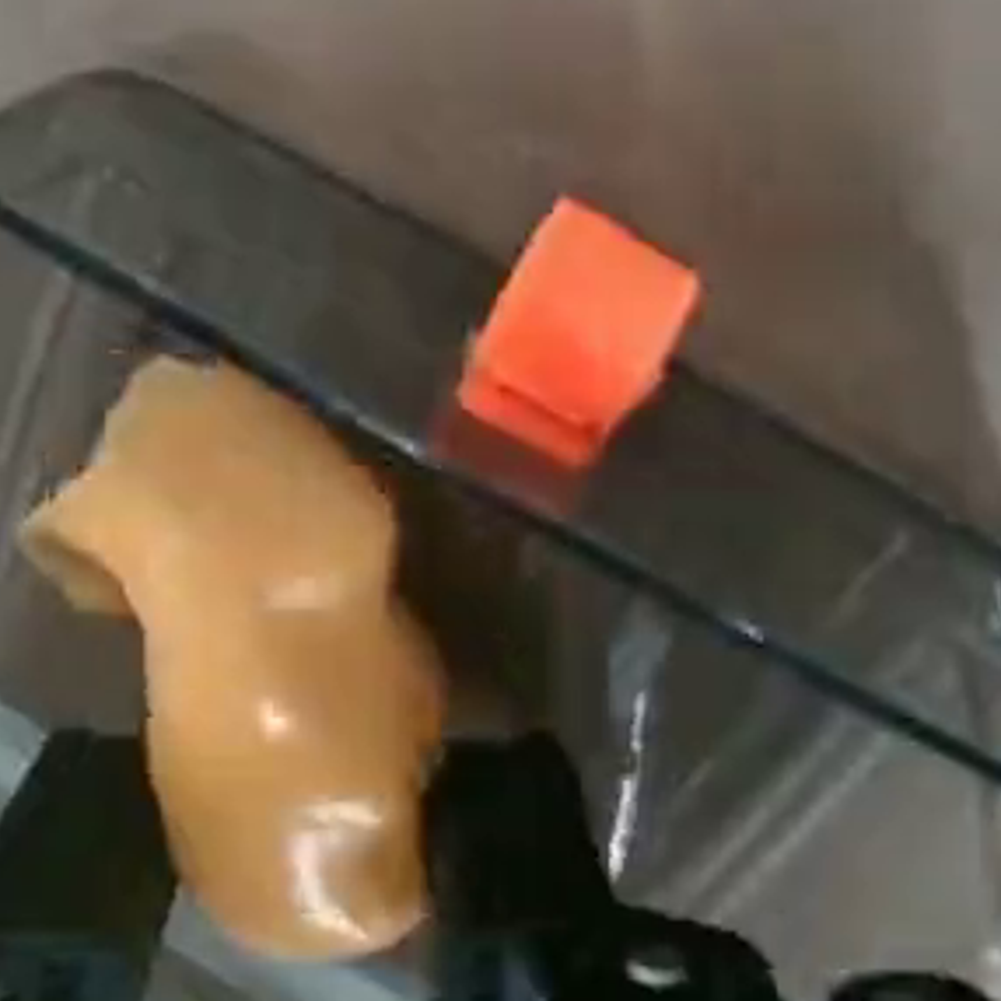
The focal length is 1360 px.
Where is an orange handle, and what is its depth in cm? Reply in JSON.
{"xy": [579, 327], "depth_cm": 11.4}
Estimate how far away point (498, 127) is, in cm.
14.1
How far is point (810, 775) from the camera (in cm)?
16.3
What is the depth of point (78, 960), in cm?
10.5
